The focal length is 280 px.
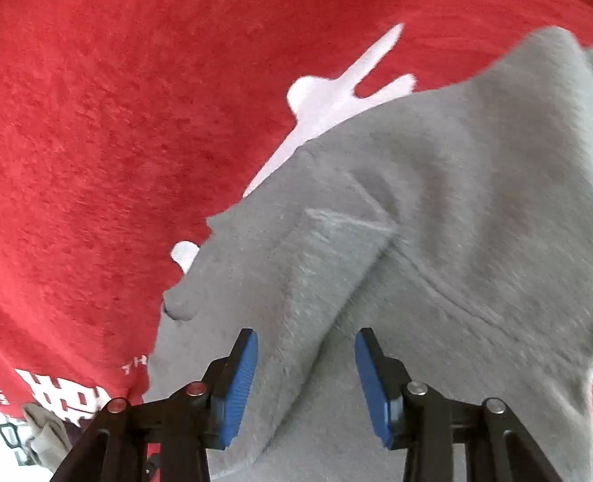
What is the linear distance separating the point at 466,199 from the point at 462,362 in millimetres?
80

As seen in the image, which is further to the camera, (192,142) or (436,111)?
(192,142)

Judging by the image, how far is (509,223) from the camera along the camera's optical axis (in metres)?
0.103

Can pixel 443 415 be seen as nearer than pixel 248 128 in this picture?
Yes

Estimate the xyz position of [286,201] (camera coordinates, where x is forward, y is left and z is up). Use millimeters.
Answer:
(184, 7, 27)

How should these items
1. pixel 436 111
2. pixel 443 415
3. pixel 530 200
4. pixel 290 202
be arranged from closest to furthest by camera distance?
pixel 443 415, pixel 530 200, pixel 436 111, pixel 290 202

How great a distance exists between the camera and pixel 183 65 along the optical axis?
0.479ft

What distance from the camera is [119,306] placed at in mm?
269

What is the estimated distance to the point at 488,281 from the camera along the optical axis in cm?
10.5

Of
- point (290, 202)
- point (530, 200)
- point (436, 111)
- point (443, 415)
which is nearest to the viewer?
point (443, 415)

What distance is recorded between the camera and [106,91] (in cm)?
13.2

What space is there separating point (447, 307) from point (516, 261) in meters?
0.042

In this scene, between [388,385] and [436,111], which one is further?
[436,111]

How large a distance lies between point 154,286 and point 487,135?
32.6cm

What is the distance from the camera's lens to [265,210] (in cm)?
19.7

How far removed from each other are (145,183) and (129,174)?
17mm

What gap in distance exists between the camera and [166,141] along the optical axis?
18.2 centimetres

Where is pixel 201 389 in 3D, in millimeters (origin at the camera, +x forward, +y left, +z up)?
(75, 31, -46)

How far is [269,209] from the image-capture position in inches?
7.63

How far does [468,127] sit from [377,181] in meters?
0.063

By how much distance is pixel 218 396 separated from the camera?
0.074 m

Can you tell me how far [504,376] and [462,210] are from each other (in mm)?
85

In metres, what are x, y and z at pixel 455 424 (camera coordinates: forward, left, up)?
(0.058, -0.046, -0.053)
